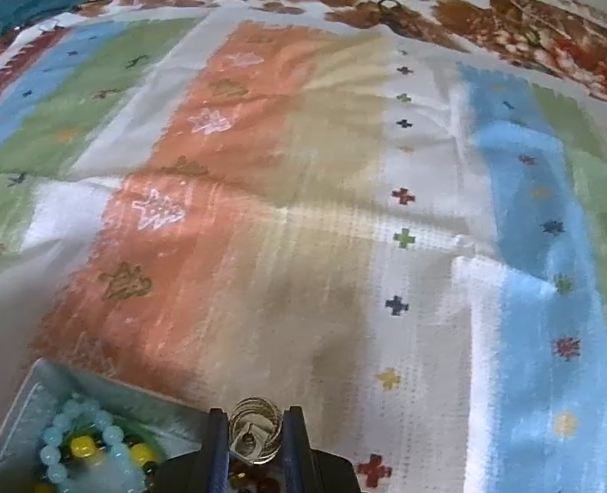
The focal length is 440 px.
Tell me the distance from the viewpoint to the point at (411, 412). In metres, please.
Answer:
0.243 m or so.
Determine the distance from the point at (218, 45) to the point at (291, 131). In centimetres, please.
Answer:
~21.7 cm
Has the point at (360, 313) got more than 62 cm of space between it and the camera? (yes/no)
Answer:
no
